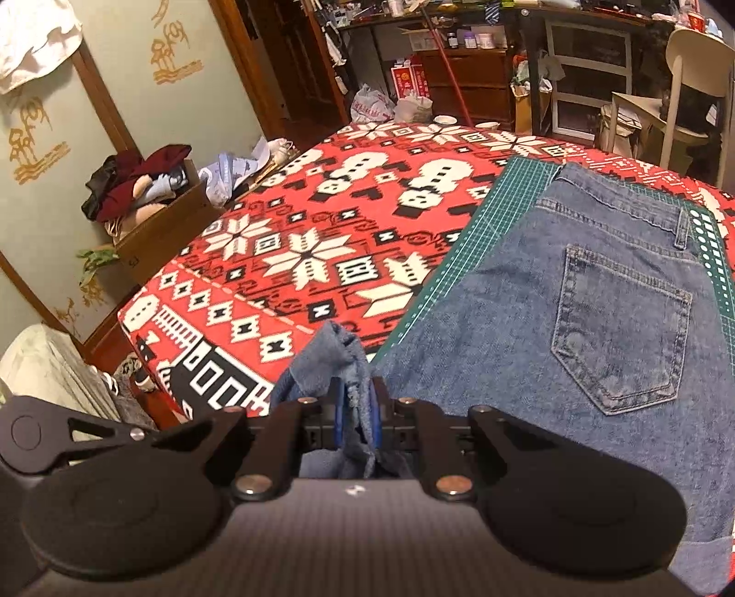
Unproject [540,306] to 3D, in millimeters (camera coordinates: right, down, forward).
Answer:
(127, 3, 208)

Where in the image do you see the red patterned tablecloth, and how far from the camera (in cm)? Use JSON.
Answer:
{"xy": [321, 220], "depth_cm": 38.8}

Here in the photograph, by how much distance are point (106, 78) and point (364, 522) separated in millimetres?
1666

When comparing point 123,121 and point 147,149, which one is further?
point 147,149

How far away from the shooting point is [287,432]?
0.250 feet

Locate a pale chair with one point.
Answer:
(698, 61)

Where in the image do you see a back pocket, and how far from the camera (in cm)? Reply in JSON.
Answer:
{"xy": [619, 331], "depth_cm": 17.6}

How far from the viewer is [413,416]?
0.092m

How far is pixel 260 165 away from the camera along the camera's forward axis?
1.345m

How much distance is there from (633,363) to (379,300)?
0.663 feet

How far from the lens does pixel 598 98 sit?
3.798ft

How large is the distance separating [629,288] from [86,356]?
1.739 m

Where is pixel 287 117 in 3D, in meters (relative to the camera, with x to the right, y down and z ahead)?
(-0.597, -1.653, 2.701)

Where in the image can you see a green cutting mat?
[486, 239]

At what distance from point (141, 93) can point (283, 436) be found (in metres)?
1.644

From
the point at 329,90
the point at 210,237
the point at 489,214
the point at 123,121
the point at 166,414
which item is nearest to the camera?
the point at 489,214

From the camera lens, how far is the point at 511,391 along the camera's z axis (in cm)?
18.5

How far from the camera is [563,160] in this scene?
0.370 meters

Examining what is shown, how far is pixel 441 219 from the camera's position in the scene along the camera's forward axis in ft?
1.101

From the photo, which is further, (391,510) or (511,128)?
(511,128)

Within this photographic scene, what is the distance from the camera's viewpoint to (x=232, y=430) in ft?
0.239
